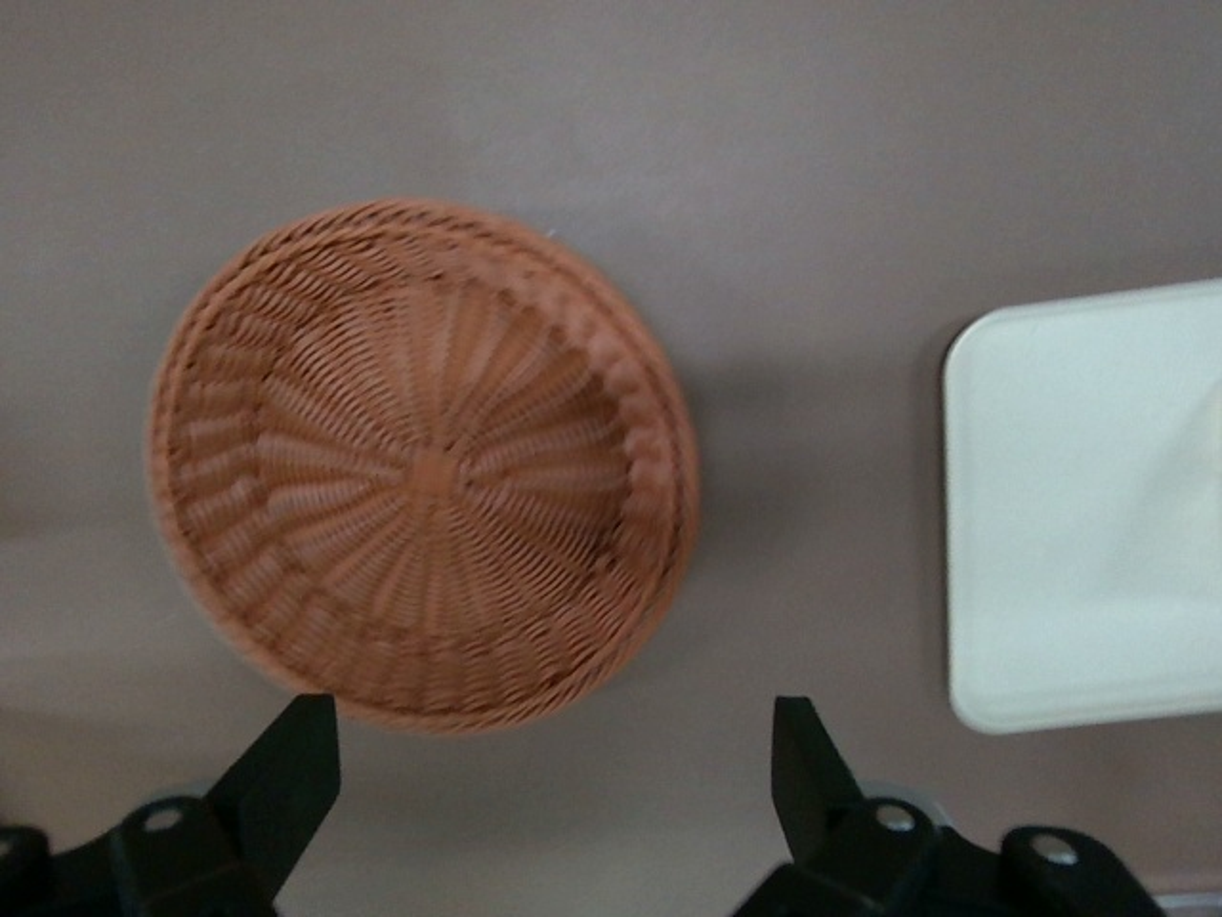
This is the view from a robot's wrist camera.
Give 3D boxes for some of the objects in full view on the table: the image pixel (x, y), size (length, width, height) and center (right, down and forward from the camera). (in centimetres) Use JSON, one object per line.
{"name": "brown wicker basket", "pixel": [424, 467], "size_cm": [27.9, 27.9, 5.7], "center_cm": [-9.9, 1.0, 41.4]}

